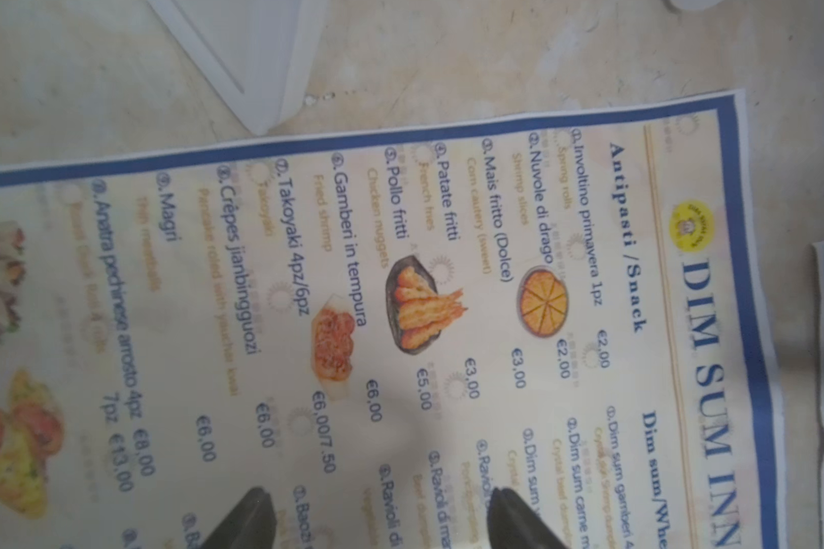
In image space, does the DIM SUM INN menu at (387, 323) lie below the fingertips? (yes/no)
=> No.
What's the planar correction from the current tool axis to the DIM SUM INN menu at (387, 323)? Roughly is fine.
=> Right by 1 centimeter and up by 4 centimeters.
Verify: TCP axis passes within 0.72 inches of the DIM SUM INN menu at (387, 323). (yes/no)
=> No.
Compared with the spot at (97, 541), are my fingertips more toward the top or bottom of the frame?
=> The fingertips are nearer the top of the frame than the spot at (97, 541).
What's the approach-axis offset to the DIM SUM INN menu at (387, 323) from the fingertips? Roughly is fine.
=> ~3 centimeters.
